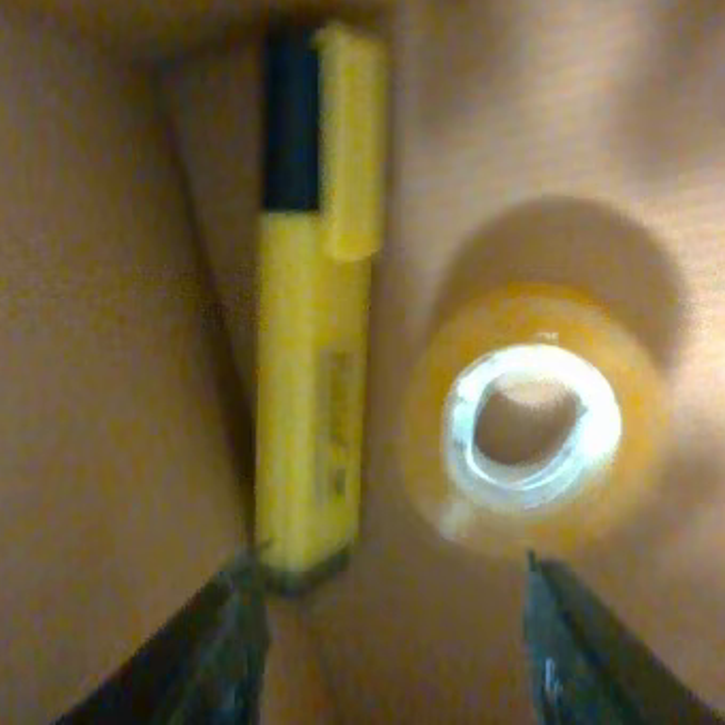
Input: What's the camera depth reading for the yellow highlighter @ x=327, y=60? Use cm. Round it.
Output: about 13 centimetres
Input: What size is the yellow highlighter @ x=327, y=60 along its longest edge? Use cm. Round it.
Output: about 12 centimetres
Input: Does the width of the yellow highlighter @ x=327, y=60 exceed 1.3 centimetres?
Output: yes
